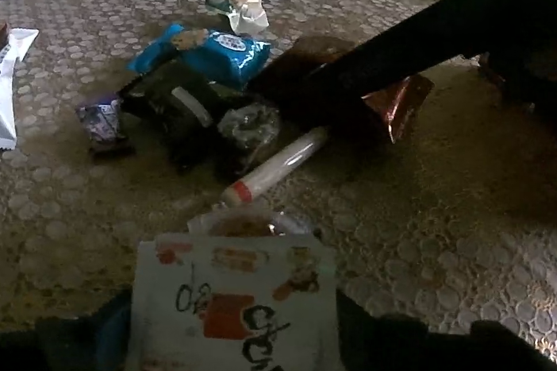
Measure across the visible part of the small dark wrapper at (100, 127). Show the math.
True size ≈ 2.1 cm
Endpoints: (85, 131), (121, 122)
Size in pixels = sqrt((121 - 85)^2 + (131 - 122)^2) = 37 px
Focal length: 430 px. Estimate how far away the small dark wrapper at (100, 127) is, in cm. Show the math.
Depth = focal length * true size / size in pixels = 430 * 2.1 / 37 = 24.4 cm
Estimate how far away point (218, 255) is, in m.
0.14
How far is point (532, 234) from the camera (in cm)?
20.0
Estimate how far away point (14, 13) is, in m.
0.41
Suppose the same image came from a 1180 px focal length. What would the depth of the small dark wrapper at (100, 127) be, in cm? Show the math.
Depth = focal length * true size / size in pixels = 1180 * 2.1 / 37 = 67.0 cm
